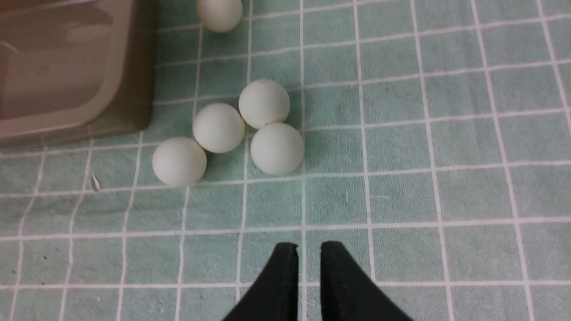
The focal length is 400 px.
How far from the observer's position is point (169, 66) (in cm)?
37.4

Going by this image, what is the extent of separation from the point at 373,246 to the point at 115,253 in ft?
0.66

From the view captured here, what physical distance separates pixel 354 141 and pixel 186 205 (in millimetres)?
143

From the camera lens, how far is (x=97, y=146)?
0.36m

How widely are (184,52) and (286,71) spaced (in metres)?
0.10

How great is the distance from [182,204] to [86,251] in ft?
0.28

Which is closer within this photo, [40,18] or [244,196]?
[244,196]

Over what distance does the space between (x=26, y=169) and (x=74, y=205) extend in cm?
6.9

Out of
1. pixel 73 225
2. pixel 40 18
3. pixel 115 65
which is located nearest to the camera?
pixel 115 65

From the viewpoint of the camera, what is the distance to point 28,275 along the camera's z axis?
1.094 ft

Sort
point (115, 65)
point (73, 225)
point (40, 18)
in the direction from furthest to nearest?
1. point (40, 18)
2. point (73, 225)
3. point (115, 65)

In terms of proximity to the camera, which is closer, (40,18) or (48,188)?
(48,188)

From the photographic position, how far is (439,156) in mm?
297

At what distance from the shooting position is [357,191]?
30.2 centimetres

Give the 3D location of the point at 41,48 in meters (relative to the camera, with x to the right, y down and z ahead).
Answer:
(-0.258, -0.122, 0.414)

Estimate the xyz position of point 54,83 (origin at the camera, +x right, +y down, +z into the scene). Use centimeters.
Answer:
(-23.2, -8.2, 39.4)

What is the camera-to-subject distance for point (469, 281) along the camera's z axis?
268mm

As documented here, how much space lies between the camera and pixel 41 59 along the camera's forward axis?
0.41 m

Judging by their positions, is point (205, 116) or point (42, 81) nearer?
point (205, 116)

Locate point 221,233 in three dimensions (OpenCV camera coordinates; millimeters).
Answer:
(-56, 51, 312)

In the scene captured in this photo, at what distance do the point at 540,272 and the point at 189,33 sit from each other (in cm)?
34.4

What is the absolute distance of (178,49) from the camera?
0.38 m

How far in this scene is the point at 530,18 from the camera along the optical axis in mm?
319
